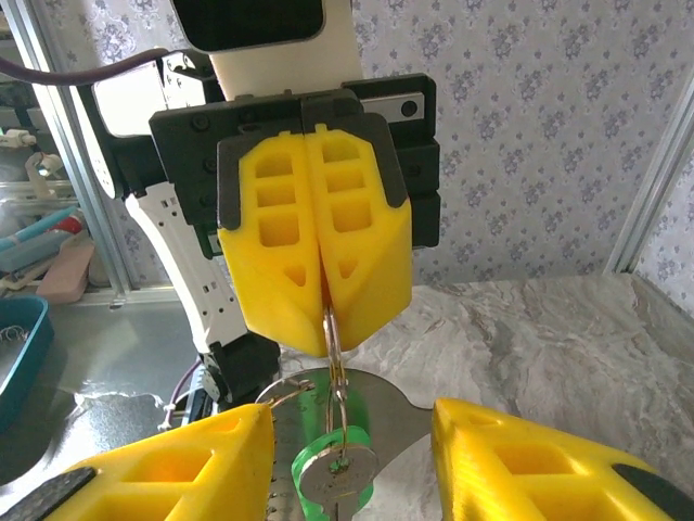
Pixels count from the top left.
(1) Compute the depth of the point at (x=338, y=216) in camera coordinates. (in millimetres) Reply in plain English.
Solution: The distance between the lens and the point at (x=338, y=216) is 113mm.
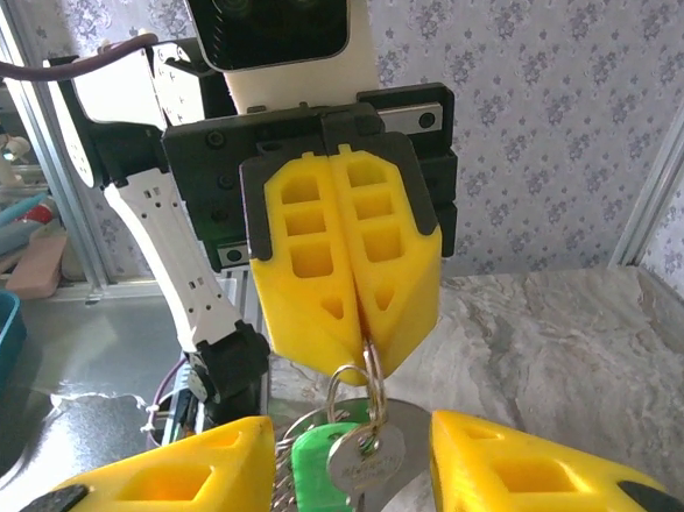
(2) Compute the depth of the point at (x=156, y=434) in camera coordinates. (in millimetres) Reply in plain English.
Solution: The distance between the lens and the point at (x=156, y=434) is 571mm.
